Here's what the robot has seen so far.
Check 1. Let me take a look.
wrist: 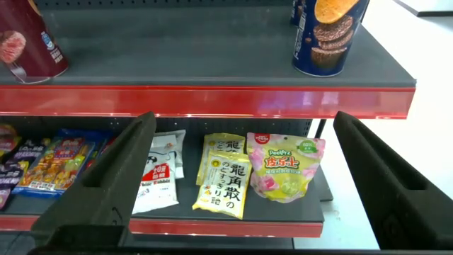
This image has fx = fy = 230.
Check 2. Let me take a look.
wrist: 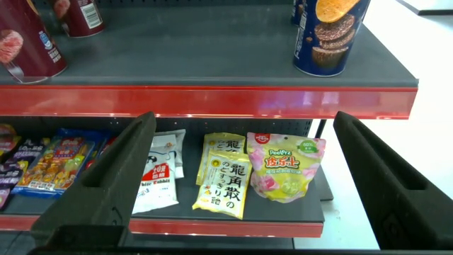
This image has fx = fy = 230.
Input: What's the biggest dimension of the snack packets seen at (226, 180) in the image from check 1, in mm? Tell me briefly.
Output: Maybe 181 millimetres.
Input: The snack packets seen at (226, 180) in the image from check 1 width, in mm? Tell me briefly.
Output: 121 millimetres wide.
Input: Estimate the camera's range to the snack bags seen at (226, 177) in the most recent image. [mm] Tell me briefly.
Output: Roughly 676 millimetres from the viewpoint.
